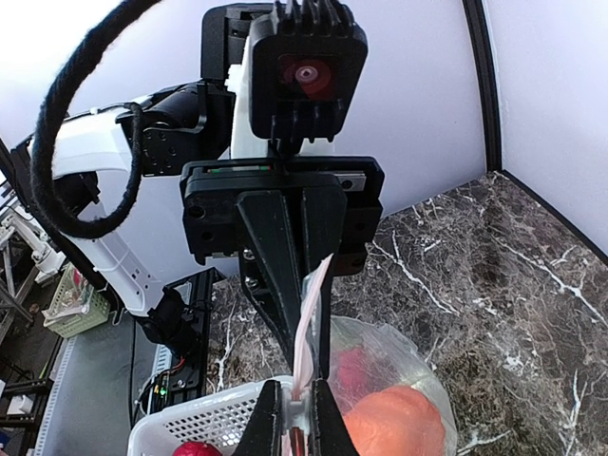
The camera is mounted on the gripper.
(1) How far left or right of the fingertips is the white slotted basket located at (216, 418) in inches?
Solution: 4.1 inches to the left to line up with the white slotted basket located at (216, 418).
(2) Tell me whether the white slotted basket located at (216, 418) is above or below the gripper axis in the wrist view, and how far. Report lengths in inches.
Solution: Nudge it 11.5 inches down.
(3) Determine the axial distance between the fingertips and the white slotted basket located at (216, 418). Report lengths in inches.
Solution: 6.3 inches forward.
